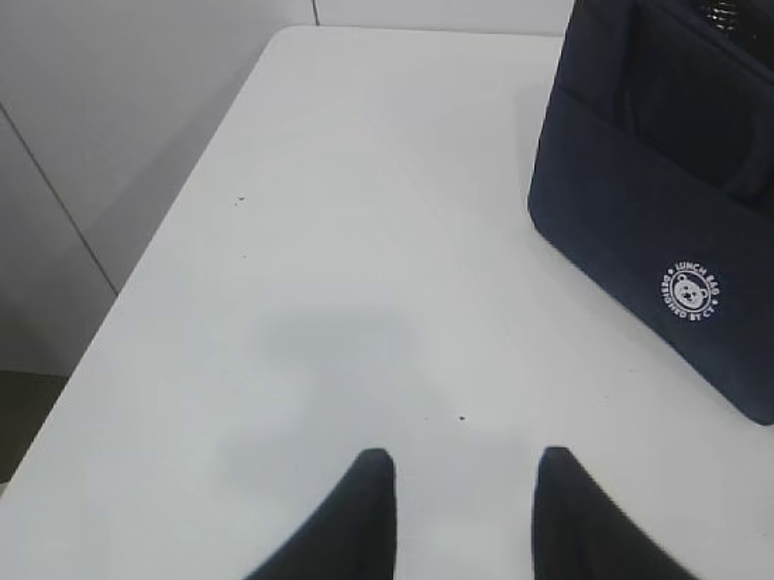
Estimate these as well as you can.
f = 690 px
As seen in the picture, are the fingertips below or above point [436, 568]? above
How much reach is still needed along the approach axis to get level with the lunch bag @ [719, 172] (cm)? ~22.6 centimeters
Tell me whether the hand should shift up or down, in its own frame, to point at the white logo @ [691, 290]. down
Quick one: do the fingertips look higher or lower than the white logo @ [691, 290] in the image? lower
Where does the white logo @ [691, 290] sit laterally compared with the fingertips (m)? right by 0.121 meters
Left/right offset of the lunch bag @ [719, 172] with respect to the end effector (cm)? right by 12.1 centimeters
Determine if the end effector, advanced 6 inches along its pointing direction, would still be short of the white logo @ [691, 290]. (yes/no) yes
